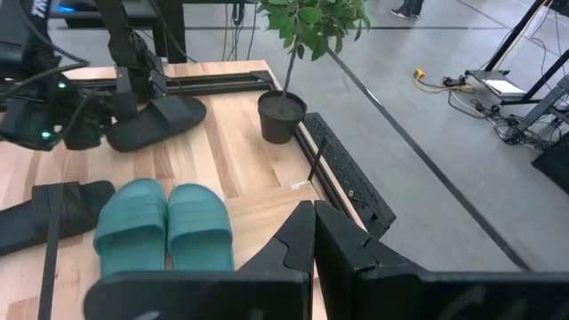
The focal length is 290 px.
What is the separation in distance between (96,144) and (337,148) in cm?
86.6

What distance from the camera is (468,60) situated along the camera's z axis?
3.57 meters

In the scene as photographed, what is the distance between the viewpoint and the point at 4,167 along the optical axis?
58.2cm

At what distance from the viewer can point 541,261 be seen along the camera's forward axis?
5.616ft

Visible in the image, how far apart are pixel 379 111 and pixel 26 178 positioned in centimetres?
240.4

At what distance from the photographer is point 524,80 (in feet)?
10.10

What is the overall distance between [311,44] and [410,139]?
2.01 meters

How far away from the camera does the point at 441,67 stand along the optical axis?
131.30 inches

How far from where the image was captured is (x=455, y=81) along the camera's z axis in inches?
121.19

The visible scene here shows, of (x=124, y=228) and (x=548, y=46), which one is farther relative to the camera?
(x=548, y=46)

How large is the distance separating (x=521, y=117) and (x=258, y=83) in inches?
118.34

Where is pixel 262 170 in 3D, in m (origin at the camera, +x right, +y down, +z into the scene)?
(-0.053, 0.019, 0.692)

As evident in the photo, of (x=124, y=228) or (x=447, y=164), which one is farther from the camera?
(x=447, y=164)

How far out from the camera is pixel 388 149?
2186mm

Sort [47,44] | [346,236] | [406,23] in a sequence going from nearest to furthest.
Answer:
1. [346,236]
2. [47,44]
3. [406,23]

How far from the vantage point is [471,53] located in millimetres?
3722

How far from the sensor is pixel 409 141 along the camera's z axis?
2.29 metres

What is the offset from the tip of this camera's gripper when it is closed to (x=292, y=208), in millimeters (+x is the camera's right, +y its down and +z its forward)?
(5, 74, 471)

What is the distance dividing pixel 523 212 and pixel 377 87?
1.54 metres

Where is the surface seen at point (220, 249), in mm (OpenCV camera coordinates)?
(-101, 137, 452)

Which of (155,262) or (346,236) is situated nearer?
(346,236)

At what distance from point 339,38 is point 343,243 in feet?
1.86

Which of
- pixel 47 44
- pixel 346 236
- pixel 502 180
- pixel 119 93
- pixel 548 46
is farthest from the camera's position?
pixel 548 46

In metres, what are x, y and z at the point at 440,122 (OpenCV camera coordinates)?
(1.388, -0.357, 2.563)

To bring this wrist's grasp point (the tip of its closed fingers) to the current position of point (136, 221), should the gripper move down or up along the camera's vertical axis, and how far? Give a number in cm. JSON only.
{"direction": "down", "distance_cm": 7.3}

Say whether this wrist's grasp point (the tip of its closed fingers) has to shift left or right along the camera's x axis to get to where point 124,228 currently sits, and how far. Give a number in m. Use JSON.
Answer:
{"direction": "left", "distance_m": 0.252}

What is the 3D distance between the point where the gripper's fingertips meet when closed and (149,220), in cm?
40.6
